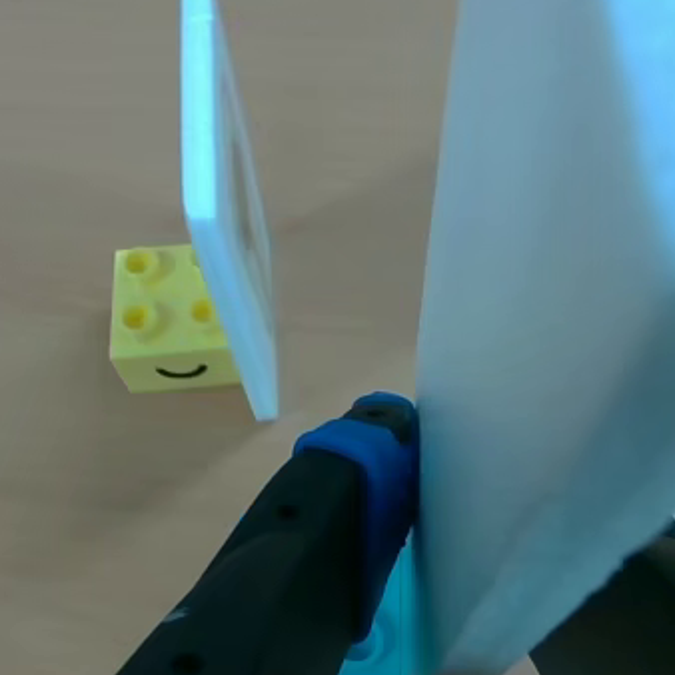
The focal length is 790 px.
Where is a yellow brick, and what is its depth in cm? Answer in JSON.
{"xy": [170, 346], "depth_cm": 16.9}
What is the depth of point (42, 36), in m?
0.253
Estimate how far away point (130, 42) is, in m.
0.251
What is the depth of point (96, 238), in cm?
21.7
